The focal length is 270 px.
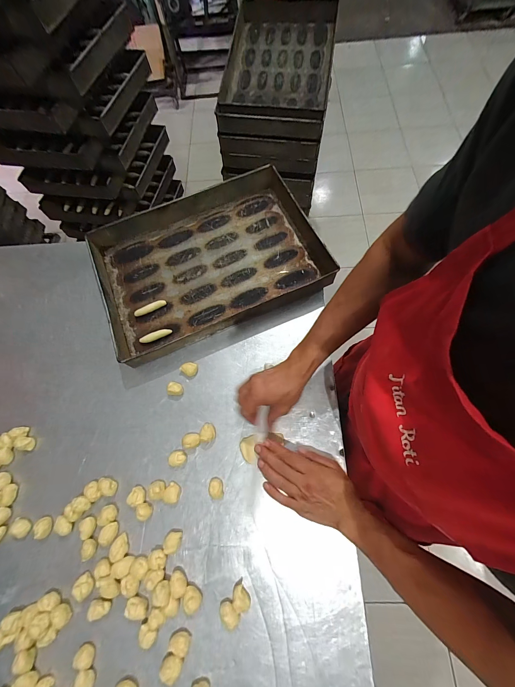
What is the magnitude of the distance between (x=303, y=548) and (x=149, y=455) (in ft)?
1.087

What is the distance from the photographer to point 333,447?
0.522 metres

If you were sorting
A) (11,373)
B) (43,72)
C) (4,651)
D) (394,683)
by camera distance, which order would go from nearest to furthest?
(4,651) → (11,373) → (43,72) → (394,683)

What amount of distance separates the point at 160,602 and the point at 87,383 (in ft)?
1.377

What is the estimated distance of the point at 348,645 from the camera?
0.423 metres

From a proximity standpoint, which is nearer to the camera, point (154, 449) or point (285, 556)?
point (285, 556)

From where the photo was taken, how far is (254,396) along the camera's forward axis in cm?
47.1

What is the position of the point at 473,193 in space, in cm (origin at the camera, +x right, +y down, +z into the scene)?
(17.3, -12.0, 21.8)

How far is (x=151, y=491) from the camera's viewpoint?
492 millimetres

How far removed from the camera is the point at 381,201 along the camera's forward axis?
1.802m

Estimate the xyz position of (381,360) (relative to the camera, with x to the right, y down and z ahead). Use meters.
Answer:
(0.150, 0.020, 0.329)

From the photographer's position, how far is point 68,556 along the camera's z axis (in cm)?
49.3

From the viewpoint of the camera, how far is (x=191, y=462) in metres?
0.531

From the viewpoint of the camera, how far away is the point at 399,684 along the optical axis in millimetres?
1020

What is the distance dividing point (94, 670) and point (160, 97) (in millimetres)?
2754

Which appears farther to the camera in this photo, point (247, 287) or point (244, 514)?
point (247, 287)

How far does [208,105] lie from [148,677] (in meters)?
2.742

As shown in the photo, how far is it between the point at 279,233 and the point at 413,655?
5.373 ft

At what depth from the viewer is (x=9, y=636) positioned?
443 millimetres

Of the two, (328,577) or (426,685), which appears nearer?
(328,577)

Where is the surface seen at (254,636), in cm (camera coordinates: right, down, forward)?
(-0.5, 46.6, 43.3)

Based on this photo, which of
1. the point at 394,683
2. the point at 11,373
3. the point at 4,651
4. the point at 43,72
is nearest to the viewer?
the point at 4,651

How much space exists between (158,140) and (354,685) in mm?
1577
